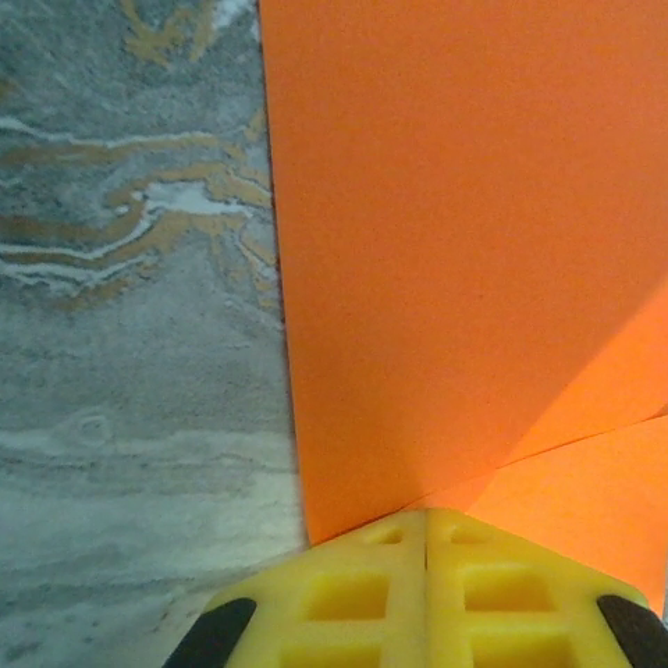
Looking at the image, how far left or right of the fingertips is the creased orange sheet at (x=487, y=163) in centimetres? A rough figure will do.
Right by 1 cm.

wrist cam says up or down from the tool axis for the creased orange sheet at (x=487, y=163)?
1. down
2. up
2. up

